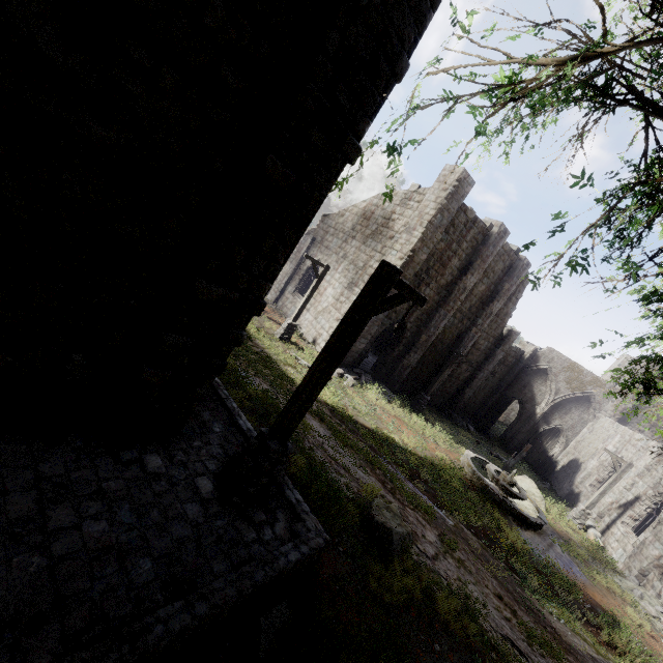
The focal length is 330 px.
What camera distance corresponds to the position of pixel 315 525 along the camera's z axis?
623 centimetres

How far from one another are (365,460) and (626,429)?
80.6 ft

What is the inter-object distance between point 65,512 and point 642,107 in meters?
6.96

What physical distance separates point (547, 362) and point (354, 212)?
72.0ft

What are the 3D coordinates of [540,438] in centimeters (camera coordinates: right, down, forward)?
(1911, 981, 3034)

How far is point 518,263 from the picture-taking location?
22.4 metres

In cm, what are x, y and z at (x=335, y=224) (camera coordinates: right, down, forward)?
(26, -766, 2369)

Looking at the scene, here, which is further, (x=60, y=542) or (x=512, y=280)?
(x=512, y=280)

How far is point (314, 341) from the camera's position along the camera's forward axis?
832 inches

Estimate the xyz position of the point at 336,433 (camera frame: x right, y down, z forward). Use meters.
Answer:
(0.16, 3.60, 11.70)

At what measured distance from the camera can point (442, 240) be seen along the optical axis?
731 inches

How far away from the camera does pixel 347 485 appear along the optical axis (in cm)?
924

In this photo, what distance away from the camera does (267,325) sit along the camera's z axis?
18609 mm

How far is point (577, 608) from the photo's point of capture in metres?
10.5

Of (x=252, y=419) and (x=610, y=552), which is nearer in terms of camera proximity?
(x=252, y=419)

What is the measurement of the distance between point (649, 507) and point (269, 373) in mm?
22239

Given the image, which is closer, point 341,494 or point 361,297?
point 361,297

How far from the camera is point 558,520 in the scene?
58.3 feet

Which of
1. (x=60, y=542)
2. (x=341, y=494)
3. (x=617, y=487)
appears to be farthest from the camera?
(x=617, y=487)

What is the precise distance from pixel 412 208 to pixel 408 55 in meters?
14.2

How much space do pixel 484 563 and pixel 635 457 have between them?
759 inches

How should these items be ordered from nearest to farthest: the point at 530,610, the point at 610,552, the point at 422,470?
the point at 530,610 → the point at 422,470 → the point at 610,552

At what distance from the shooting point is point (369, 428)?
13992 mm
